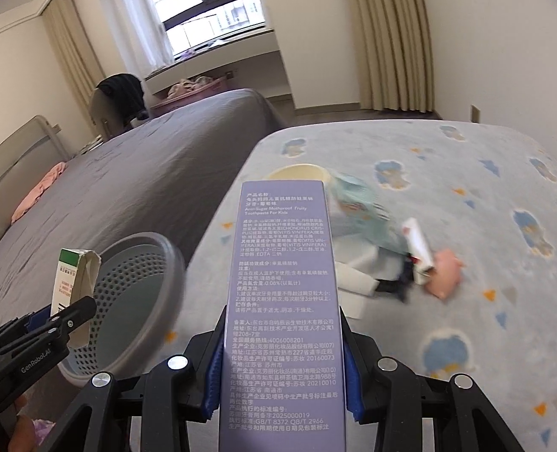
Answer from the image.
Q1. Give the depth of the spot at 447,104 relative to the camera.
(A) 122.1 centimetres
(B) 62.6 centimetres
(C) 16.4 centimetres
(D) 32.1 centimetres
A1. A

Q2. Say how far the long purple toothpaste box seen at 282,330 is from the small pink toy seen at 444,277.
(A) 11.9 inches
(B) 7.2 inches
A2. B

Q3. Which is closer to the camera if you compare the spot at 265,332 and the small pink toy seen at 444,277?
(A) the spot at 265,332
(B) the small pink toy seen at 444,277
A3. A

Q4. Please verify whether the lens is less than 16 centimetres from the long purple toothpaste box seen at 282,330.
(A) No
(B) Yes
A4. B

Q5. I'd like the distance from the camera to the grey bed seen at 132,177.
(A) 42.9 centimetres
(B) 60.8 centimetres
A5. B

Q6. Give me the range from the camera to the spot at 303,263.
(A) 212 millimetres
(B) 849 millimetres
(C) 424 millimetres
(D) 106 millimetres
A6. D

